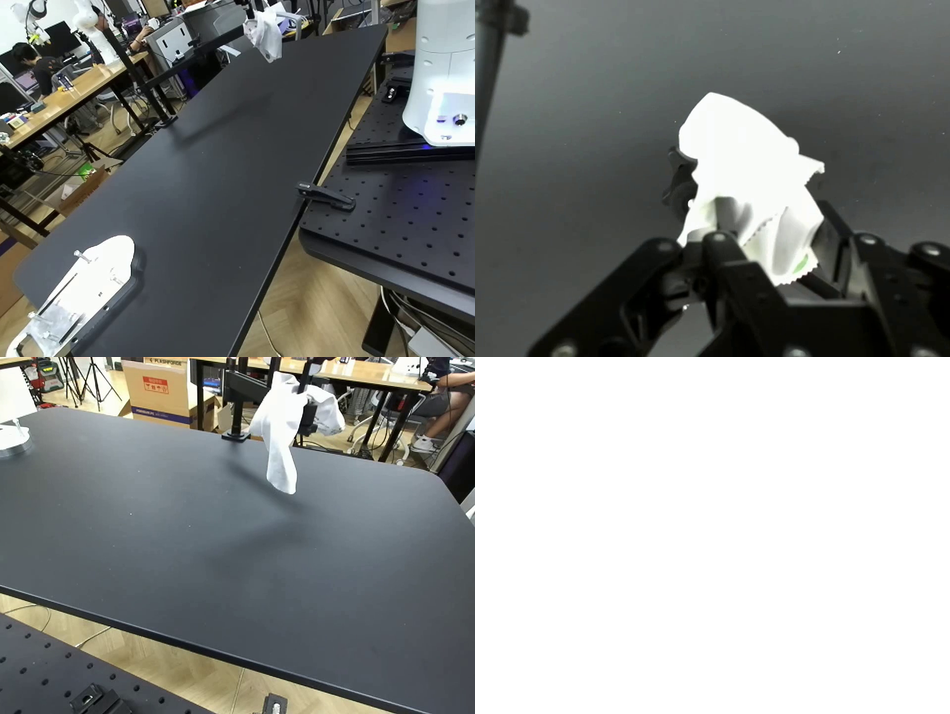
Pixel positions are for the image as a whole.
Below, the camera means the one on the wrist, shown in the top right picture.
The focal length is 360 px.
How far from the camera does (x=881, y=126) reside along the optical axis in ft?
1.349

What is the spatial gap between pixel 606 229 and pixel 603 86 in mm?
168

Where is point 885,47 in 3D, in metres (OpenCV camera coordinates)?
(0.180, -0.137, 0.382)

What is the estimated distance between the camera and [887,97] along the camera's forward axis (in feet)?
1.313

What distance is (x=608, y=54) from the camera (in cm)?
36.9

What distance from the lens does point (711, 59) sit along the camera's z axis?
1.236 ft

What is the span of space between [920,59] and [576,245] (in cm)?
44.2

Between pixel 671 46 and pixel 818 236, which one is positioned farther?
pixel 671 46

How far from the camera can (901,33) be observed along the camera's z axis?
1.239 feet

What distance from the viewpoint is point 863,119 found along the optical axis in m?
0.407

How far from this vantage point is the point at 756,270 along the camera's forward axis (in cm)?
10.0

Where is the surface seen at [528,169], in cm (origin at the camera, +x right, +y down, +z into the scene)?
(-20.6, -1.0, 40.5)

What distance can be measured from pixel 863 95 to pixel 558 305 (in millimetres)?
451

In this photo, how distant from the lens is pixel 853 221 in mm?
451

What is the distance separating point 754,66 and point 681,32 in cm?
8.2

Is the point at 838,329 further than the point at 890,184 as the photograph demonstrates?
No
